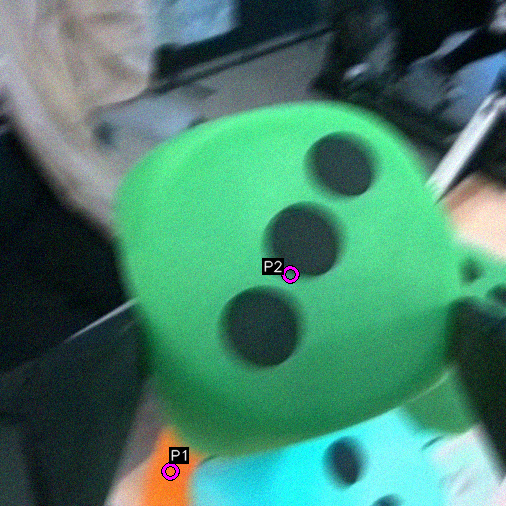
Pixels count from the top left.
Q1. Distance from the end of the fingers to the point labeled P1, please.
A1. 18.6 centimetres

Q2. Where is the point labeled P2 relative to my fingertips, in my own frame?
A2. 0.5 centimetres left, then 1.5 centimetres up, then 0.3 centimetres back

